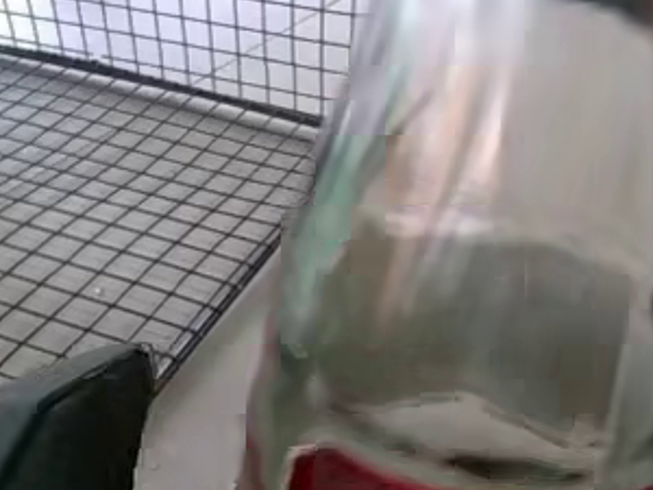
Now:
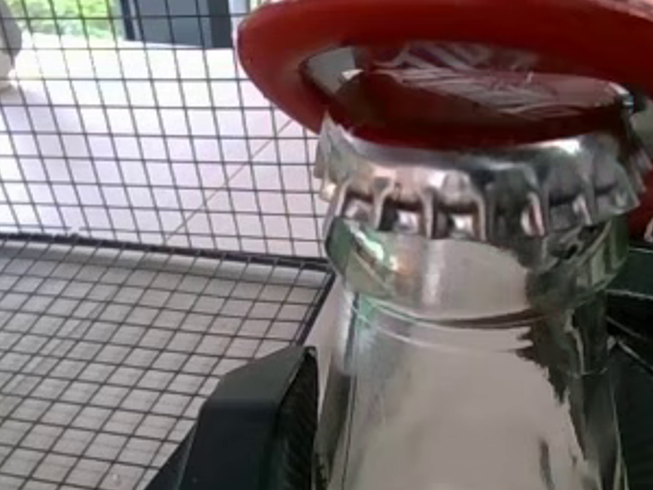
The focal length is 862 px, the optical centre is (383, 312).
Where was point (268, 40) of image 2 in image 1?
moved
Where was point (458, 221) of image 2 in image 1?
moved
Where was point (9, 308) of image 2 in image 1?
[15, 118]
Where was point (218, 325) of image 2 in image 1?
[232, 167]
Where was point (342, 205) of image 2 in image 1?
moved
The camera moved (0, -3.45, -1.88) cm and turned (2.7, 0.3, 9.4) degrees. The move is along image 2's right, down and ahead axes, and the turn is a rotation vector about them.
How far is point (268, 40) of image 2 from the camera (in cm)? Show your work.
Same point in image 1: it moved, so can't triangulate
Depth ≈ 6.8 cm
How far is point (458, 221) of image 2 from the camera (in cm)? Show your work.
Same point in image 1: it moved, so can't triangulate
Depth ≈ 7.6 cm
